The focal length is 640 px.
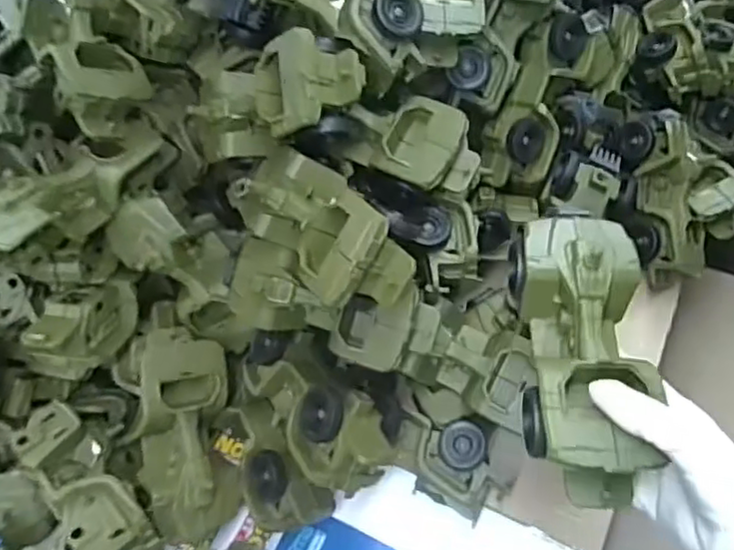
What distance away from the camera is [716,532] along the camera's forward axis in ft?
1.164

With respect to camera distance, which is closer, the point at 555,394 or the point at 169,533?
the point at 555,394

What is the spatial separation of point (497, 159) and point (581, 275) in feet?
0.865

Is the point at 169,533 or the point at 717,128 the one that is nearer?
the point at 169,533

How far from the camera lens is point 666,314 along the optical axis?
2.306ft

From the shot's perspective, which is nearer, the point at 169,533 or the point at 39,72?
the point at 169,533

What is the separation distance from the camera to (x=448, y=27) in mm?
543

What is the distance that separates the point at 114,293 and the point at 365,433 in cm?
29.1

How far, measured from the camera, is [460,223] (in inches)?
23.04

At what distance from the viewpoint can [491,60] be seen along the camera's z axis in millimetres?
605

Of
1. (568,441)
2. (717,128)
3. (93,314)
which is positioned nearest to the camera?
(568,441)

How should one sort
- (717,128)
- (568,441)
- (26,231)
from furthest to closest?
1. (717,128)
2. (26,231)
3. (568,441)

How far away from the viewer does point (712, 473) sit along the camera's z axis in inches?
14.08

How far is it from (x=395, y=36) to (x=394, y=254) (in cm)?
19.4

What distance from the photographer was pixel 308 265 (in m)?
0.502

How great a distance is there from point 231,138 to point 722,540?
471 mm

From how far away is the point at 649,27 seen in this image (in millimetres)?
721

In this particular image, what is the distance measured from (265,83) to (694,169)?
0.463m

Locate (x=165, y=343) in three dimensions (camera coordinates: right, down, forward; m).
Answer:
(-0.184, 0.061, 0.630)

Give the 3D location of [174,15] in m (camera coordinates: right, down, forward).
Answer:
(-0.190, -0.262, 0.641)

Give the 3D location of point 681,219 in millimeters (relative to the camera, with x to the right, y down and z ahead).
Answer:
(338, -60, 653)

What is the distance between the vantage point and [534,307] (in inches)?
17.26

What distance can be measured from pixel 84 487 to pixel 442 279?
35.2 centimetres
